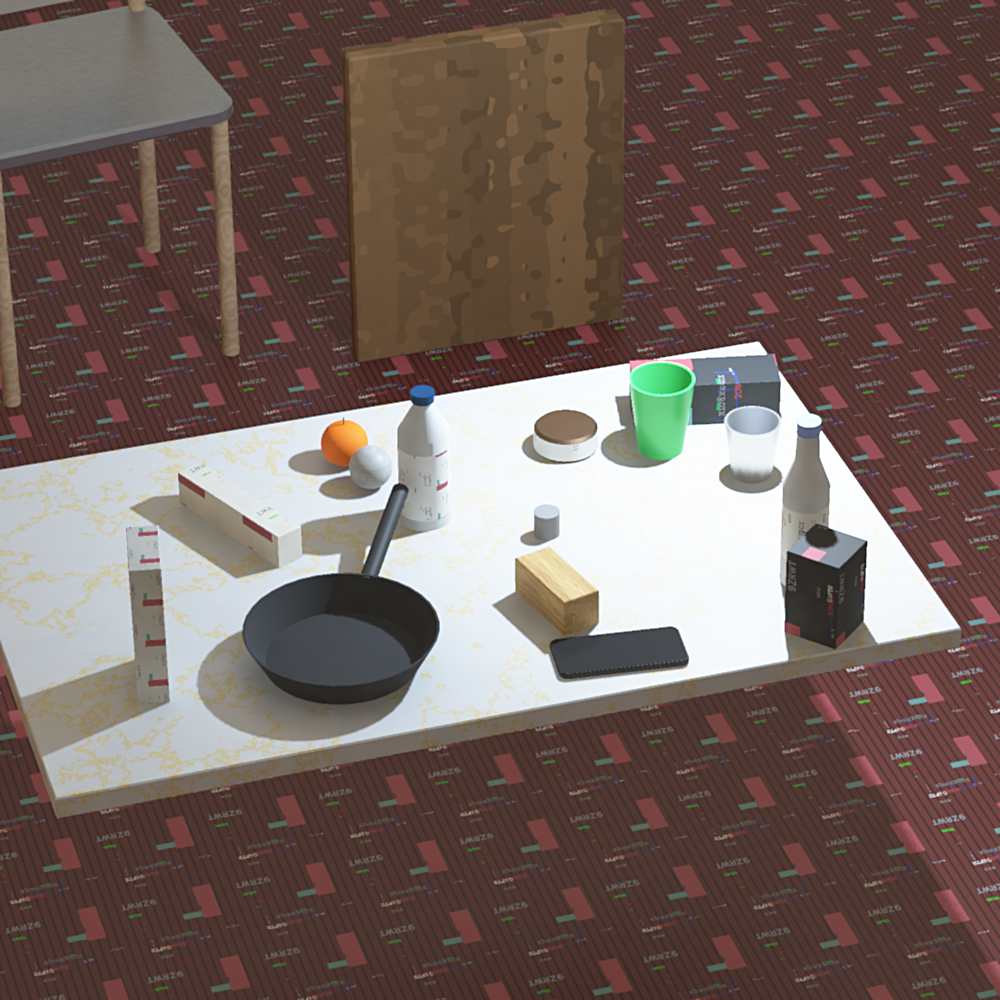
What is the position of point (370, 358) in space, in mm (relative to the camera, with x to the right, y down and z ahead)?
(-213, -233, 6704)

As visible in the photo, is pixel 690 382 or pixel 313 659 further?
pixel 690 382

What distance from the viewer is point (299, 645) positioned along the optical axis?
4.973m

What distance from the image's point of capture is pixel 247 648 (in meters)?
4.898

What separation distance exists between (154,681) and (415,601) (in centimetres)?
34.7

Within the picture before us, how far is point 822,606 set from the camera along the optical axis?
4939 mm

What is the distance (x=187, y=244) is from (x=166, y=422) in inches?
22.89

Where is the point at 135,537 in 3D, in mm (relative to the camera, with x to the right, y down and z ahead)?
(-433, 45, 4835)

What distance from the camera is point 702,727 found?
5.849 m

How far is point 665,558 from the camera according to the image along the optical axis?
5.132 metres

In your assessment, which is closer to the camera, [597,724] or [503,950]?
[503,950]

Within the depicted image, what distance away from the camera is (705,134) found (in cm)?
736.4

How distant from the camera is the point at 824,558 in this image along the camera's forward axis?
4914mm

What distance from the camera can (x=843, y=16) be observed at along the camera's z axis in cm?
775.9

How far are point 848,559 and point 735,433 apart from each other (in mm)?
375

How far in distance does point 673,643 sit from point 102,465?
84.7 cm

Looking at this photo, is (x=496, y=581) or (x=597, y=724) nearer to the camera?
(x=496, y=581)

